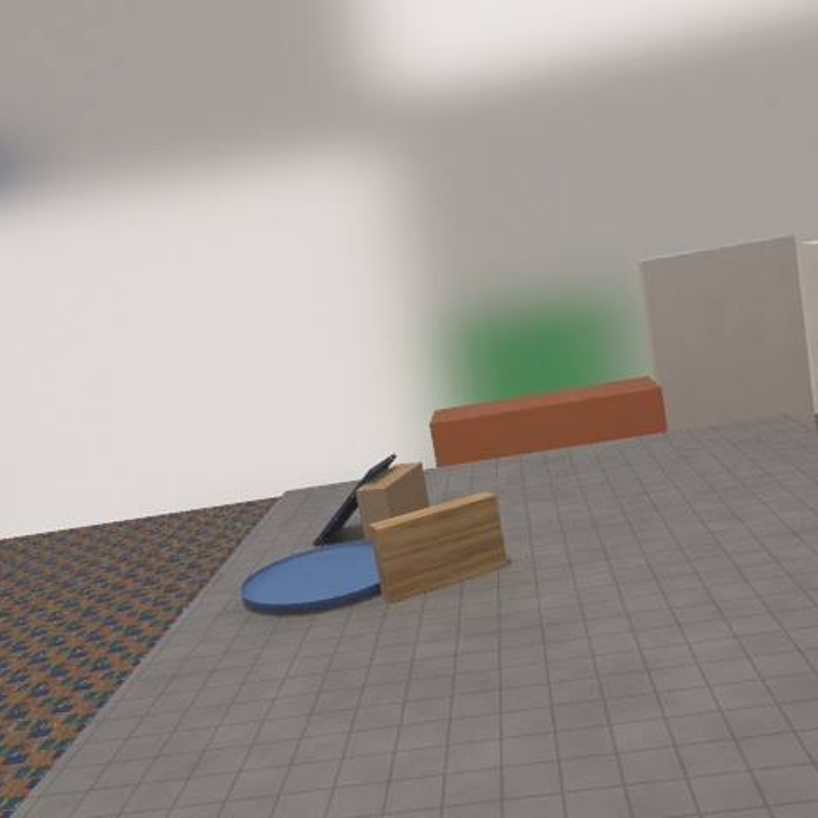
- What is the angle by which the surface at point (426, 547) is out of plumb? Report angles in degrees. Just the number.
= 0
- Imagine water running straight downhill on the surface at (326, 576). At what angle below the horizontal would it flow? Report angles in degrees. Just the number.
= 0
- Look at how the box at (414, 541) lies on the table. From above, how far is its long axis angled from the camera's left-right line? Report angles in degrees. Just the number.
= 23
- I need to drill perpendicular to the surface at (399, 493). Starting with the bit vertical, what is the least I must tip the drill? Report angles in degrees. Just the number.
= 89
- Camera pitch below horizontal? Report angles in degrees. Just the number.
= 9
